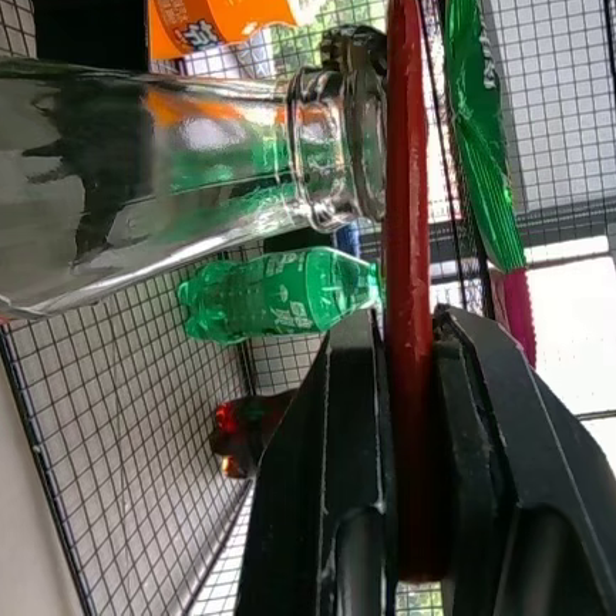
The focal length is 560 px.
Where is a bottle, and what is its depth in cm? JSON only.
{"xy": [293, 292], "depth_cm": 37.0}
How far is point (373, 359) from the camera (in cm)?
7.3
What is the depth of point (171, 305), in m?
0.38
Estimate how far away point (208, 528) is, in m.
0.38
